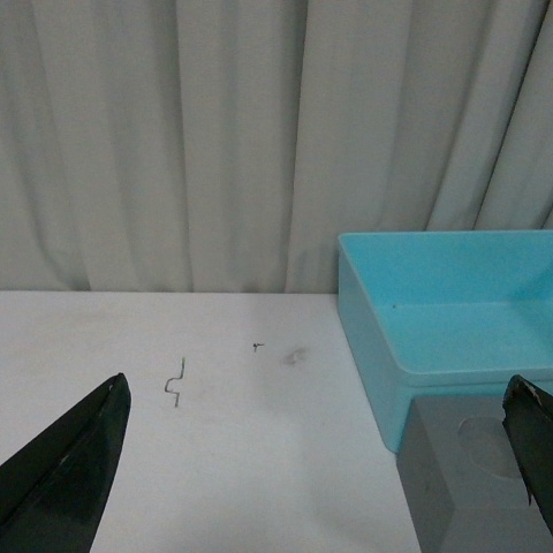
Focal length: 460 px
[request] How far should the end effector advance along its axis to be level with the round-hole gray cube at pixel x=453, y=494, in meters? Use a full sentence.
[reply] For the fingertips to be even with the round-hole gray cube at pixel x=453, y=494, the arm must advance 0.097 meters.
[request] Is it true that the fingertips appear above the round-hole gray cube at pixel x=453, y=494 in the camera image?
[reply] Yes.
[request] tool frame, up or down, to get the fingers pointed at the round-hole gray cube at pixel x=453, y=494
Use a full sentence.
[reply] To aim directly at the round-hole gray cube at pixel x=453, y=494, the end effector must shift, in its own frame, down.
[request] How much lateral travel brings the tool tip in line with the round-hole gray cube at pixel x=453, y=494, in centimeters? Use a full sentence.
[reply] The side offset from the fingertips to the round-hole gray cube at pixel x=453, y=494 works out to 10.4 centimeters right.
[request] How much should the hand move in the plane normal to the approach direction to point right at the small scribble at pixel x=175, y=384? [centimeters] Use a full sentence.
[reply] The sideways and vertical offset from the gripper's axis to the small scribble at pixel x=175, y=384 is 10.0 centimeters left and 25.3 centimeters down.
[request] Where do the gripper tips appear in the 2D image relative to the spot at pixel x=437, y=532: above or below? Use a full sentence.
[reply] The gripper tips appear above the spot at pixel x=437, y=532 in the 2D image.
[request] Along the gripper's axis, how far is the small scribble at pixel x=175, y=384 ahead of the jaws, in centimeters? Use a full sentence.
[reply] Along the tool axis, the small scribble at pixel x=175, y=384 sits beyond the tool tip by 27.6 centimeters.
